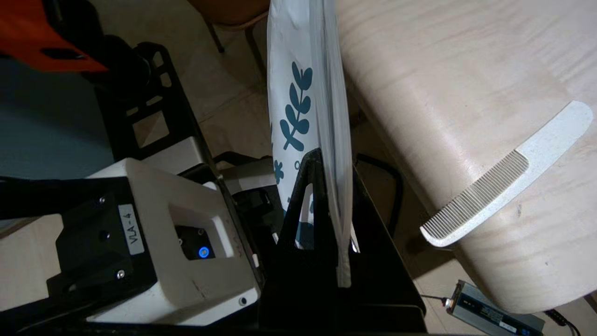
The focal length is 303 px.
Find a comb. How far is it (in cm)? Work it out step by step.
Location: (509, 174)
Edge pixels: (497, 162), (522, 191)
Size in pixels = √((522 - 497)² + (191 - 162)²) = 38 px
True size ≈ 2.9 cm
Distance from the camera = focal length × true size / size in pixels = 303 × 2.9 / 38 = 23.1 cm
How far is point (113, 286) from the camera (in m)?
0.209
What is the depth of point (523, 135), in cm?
24.7
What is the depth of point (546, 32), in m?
0.263
